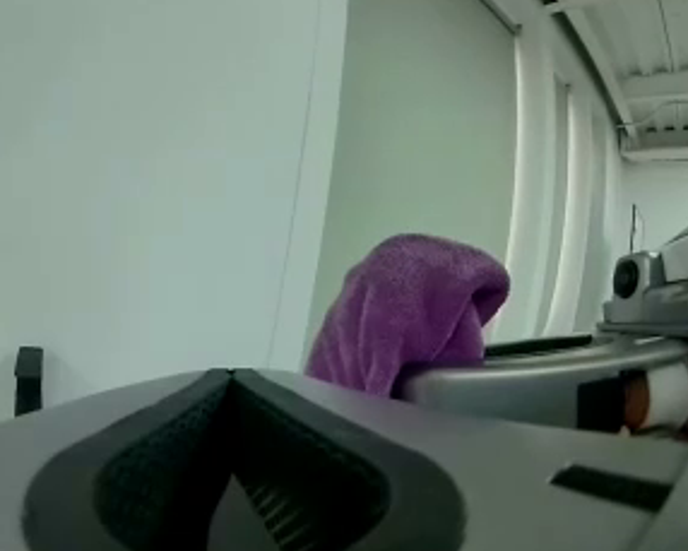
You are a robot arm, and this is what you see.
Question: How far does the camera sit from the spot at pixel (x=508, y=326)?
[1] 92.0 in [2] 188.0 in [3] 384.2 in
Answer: [1] 92.0 in

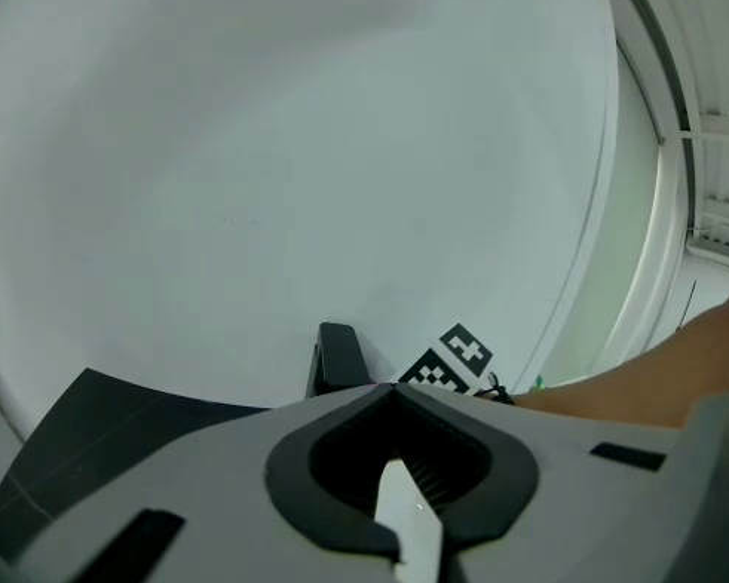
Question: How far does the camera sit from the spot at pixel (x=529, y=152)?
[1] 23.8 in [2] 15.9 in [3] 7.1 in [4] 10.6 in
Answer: [4] 10.6 in

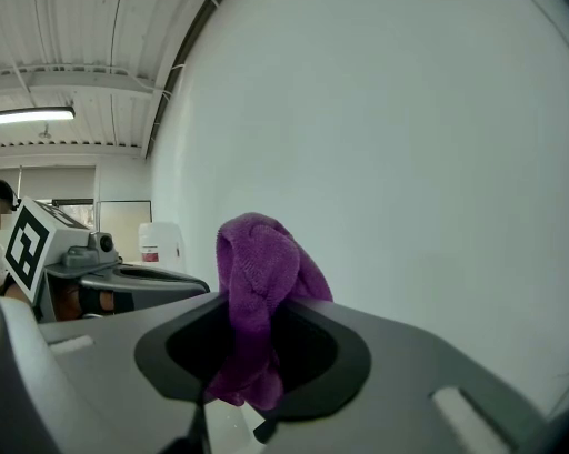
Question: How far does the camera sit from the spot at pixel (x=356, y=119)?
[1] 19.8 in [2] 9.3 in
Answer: [2] 9.3 in

